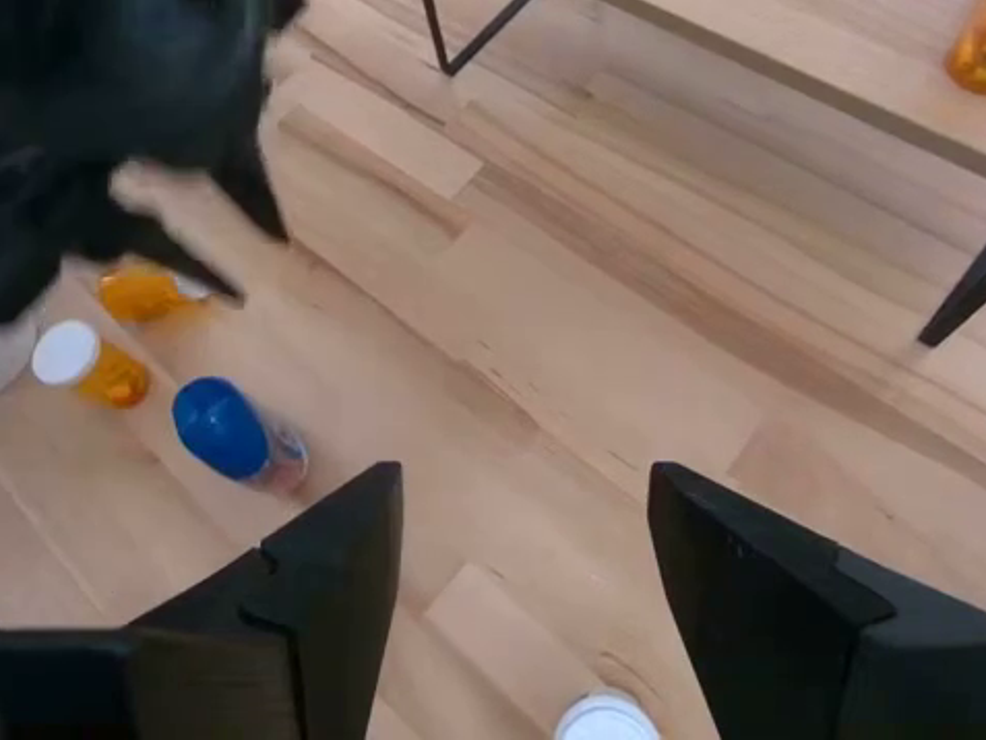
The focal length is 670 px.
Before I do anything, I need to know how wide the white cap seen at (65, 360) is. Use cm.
4.4 cm
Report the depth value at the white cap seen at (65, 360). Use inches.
17.0 in
